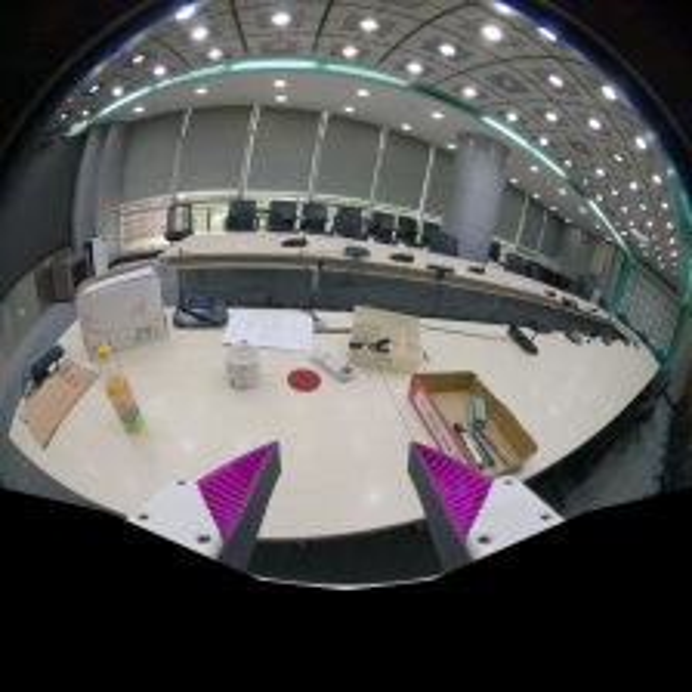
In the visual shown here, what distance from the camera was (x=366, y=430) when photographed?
595 mm

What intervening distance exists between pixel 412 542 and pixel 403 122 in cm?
604.2

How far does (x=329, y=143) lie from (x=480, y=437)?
570.7 cm

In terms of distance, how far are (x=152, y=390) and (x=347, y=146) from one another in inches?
227.05

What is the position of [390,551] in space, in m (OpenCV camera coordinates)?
(0.235, 1.092, 1.098)

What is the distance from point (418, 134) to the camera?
4.361 m

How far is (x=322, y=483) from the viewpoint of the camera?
1.522ft

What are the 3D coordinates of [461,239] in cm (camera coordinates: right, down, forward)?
(201.1, -184.3, 415.1)

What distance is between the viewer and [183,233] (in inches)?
144.39

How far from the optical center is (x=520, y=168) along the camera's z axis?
407.8 centimetres

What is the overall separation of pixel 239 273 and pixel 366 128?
4790 millimetres

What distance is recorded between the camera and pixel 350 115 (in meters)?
3.894

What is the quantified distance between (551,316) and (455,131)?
3691 mm

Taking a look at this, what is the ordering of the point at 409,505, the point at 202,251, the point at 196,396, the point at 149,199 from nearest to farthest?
the point at 409,505 < the point at 196,396 < the point at 202,251 < the point at 149,199

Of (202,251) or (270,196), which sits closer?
(202,251)

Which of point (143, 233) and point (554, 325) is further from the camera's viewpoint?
point (143, 233)

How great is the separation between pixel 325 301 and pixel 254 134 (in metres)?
4.194

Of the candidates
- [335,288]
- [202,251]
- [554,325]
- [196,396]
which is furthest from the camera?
[554,325]

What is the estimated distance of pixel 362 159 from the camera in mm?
4732

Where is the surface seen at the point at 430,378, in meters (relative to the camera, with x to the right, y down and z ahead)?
(0.233, 0.092, 0.717)

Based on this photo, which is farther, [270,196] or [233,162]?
[270,196]

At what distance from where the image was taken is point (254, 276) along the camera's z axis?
2.042 meters

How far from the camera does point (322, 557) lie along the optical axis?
1032mm
